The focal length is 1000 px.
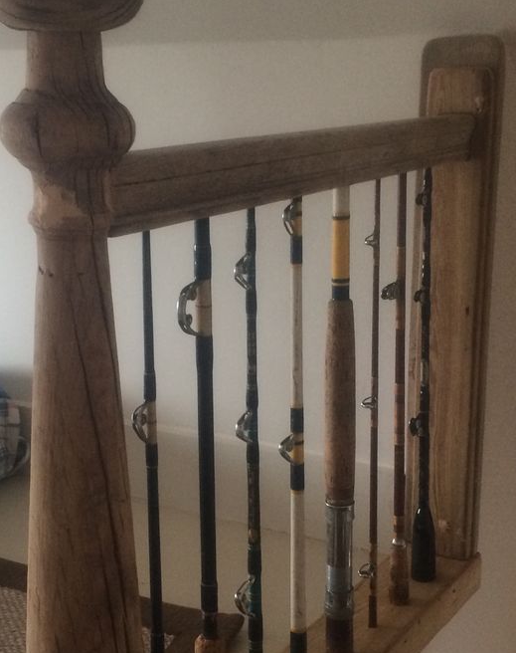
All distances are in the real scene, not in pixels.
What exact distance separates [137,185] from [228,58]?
1092mm

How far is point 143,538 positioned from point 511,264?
0.92 m

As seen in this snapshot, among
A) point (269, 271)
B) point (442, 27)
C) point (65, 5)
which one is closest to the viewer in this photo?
point (65, 5)

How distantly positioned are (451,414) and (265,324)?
0.45m

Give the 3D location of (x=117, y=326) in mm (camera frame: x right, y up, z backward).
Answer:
(-308, -1, -2200)

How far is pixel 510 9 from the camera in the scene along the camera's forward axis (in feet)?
5.07

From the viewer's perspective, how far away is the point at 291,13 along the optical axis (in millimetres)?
1729

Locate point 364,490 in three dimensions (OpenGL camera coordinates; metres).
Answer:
(0.21, -0.32, -1.97)

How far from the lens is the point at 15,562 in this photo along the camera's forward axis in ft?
6.43

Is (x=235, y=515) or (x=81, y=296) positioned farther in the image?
(x=235, y=515)

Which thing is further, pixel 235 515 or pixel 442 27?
pixel 235 515

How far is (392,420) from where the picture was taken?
188 centimetres

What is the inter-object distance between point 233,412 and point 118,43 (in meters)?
0.79

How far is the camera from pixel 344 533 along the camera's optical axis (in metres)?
1.39

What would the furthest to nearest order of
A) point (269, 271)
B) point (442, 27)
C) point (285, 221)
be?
point (269, 271) → point (442, 27) → point (285, 221)

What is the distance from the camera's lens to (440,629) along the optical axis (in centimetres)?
170

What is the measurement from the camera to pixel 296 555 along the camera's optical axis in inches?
51.2

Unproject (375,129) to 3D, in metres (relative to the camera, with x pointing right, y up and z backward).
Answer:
(0.15, 0.25, -1.32)

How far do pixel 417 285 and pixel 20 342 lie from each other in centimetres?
112

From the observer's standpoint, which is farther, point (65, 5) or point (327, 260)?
point (327, 260)

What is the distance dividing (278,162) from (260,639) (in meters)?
0.58

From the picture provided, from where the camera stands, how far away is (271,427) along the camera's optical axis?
205 centimetres

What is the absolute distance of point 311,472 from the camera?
2009mm
